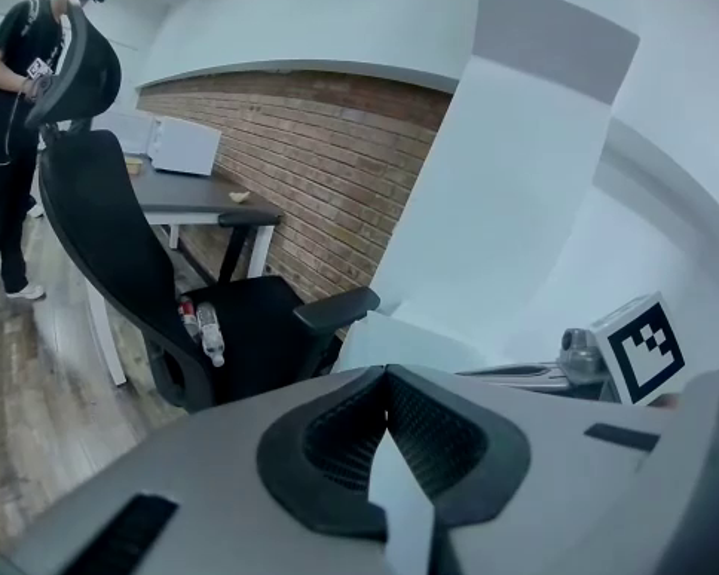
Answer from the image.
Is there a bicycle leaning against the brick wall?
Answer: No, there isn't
Depth check: which is nearer the camera, point x=542, y=242 or point x=233, y=277?
Answer: Point x=542, y=242
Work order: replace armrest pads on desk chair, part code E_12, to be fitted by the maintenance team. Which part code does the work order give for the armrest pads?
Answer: E_12
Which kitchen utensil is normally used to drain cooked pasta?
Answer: A colander
Camera-to-red brick wall seen at x=332, y=164 range?
Answer: 848 mm
what is distance between point x=404, y=138 and point x=384, y=67
Answer: 267 mm
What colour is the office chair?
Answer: Black
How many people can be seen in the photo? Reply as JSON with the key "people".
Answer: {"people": 1}
Quick one: depth of point x=550, y=281?
Answer: 437 mm
